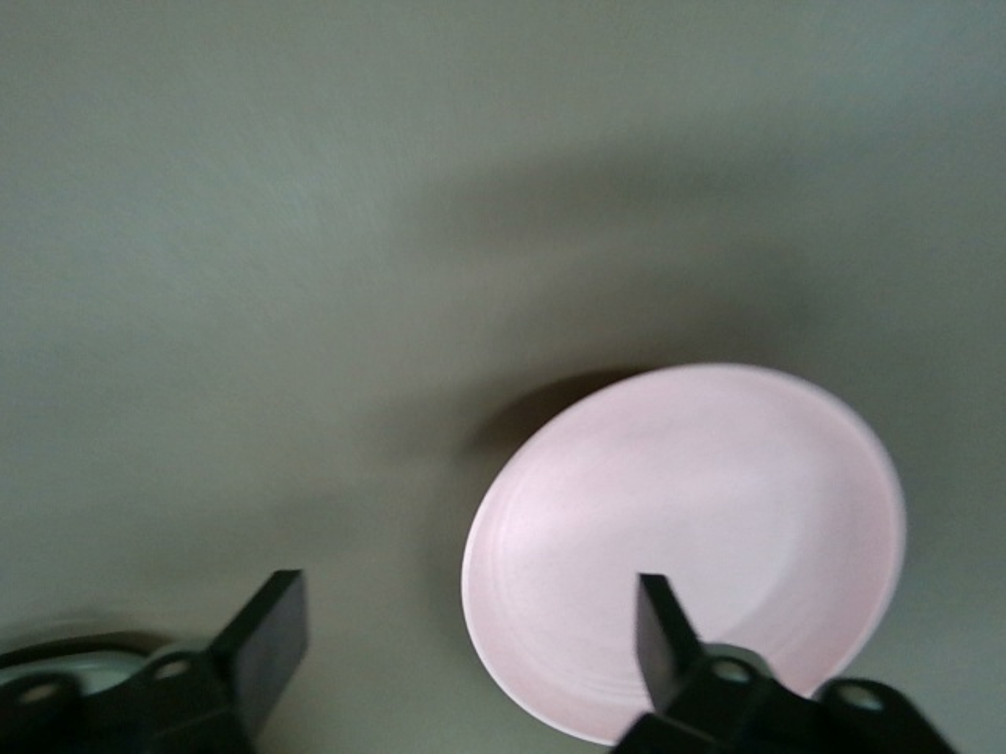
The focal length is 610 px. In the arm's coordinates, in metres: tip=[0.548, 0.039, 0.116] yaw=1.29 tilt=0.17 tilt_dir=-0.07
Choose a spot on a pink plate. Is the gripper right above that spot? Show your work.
Pink plate: at (728, 479)
Going straight down, the gripper lands at: (475, 454)
Gap right in the image ≈ 0.118 m
Gap up in the image ≈ -0.017 m
Image right, in the arm's axes = (cos(yaw), sin(yaw)) = (cos(1.29), sin(1.29)) = (0.277, 0.961)
Image up, in the arm's axes = (-sin(yaw), cos(yaw)) = (-0.961, 0.277)
Move = gap right × image right + gap up × image up = 0.118 × (0.277, 0.961) + (-0.017) × (-0.961, 0.277) = (0.049, 0.109) m
Target = tip + move = (0.548, 0.039) + (0.049, 0.109) = (0.597, 0.148) m
Distance to move = √(0.049² + 0.109²) = 0.120 m
Lined up (within 0.02 m)? 0.120 ≥ 0.02, so no
